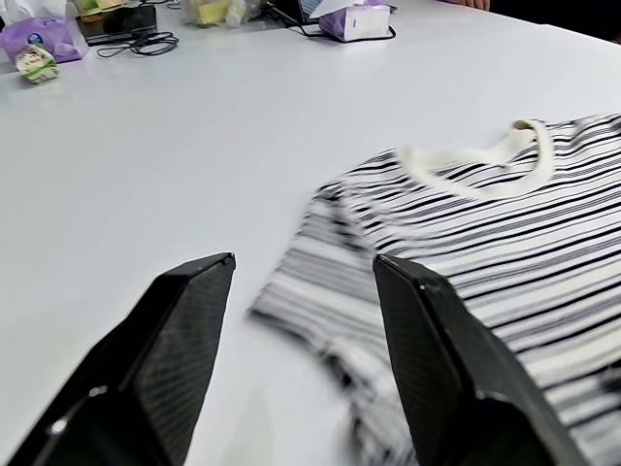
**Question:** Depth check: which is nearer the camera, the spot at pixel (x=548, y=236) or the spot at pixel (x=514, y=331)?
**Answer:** The spot at pixel (x=514, y=331).

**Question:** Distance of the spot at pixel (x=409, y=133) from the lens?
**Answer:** 32.8 centimeters.

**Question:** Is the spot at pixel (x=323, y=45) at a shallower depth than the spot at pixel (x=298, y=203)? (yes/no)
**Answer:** No.

